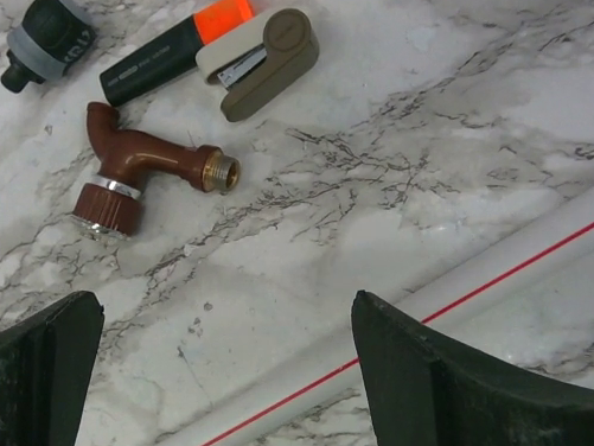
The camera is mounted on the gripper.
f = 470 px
What left-right shift would put the TCP in line with the brown faucet in centimetres?
Answer: left 7.1
Should the jaws be shifted right to match up with the white pipe at 574,229?
Answer: Yes.
The white pipe at 574,229: still ahead of the fingertips after they advance 2 centimetres in the direction they face?
Answer: Yes.
Would a 20 centimetres advance of the TCP along its approach vector fall short of the brown faucet?
Answer: No.
